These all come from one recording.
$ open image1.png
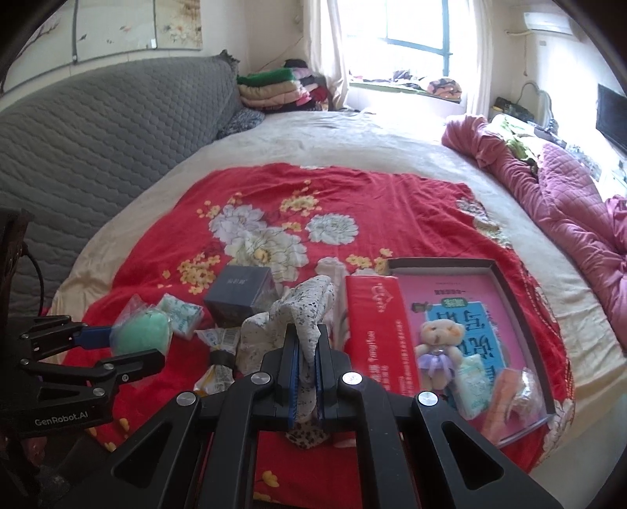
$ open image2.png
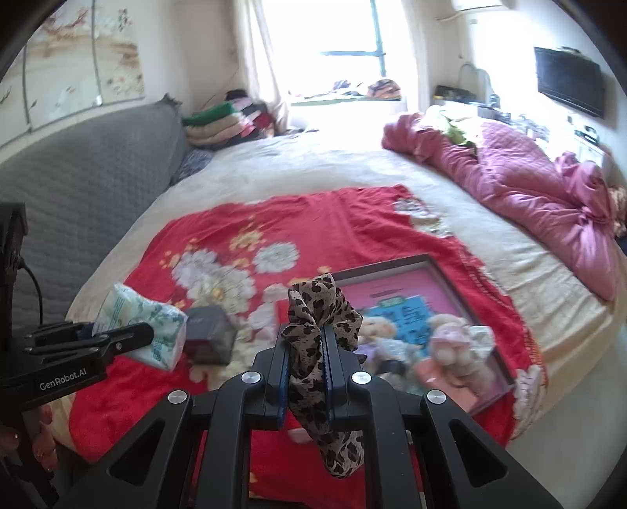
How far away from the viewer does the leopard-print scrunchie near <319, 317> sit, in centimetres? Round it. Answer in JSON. {"result_cm": 13}
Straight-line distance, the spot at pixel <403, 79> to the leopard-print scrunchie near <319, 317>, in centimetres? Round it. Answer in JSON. {"result_cm": 334}
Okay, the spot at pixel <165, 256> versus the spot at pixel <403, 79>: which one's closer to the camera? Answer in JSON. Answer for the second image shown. {"result": "spot at pixel <165, 256>"}
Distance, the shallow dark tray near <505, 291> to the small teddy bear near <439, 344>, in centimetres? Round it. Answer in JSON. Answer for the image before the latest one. {"result_cm": 20}
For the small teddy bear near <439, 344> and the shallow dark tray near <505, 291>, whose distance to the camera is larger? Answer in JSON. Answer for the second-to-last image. {"result": "shallow dark tray"}
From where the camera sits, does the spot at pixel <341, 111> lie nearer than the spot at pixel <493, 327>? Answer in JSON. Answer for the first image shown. {"result": false}
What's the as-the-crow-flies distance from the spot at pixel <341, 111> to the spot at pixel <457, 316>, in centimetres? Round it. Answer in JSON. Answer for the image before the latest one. {"result_cm": 235}
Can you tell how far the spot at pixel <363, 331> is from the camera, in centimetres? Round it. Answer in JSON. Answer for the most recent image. {"result_cm": 33}
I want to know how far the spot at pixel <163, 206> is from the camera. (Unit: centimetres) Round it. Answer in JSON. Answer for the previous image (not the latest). {"result_cm": 61}
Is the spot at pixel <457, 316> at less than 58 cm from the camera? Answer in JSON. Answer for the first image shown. {"result": true}
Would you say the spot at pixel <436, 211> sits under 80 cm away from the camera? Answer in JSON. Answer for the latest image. {"result": true}
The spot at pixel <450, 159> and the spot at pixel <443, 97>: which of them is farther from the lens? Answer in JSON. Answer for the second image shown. {"result": "spot at pixel <443, 97>"}
